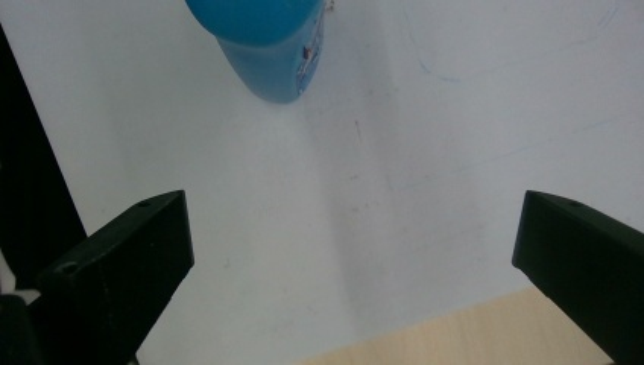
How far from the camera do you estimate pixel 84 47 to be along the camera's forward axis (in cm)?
25.1

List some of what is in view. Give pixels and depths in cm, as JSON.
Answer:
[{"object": "bottle", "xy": [266, 46], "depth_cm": 11.5}]

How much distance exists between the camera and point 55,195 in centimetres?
26.9

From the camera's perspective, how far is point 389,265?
285 mm

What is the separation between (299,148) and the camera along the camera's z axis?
10.60 inches

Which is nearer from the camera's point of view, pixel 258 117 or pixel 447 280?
pixel 258 117

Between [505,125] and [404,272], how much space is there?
0.152m

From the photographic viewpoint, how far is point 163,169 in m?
0.264

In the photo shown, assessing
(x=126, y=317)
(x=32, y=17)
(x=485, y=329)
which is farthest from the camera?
(x=485, y=329)

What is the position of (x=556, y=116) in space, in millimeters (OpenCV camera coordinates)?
(202, -56, 281)

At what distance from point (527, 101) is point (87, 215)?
37.6 centimetres

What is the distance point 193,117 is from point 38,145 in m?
0.127

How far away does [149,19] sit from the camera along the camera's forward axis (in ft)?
0.825

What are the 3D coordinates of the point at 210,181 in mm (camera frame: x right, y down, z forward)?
(-90, 0, 268)

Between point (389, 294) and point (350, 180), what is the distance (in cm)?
10.7

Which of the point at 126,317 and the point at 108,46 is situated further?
the point at 108,46

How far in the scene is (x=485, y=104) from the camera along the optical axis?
27.6 centimetres

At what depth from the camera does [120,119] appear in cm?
25.8
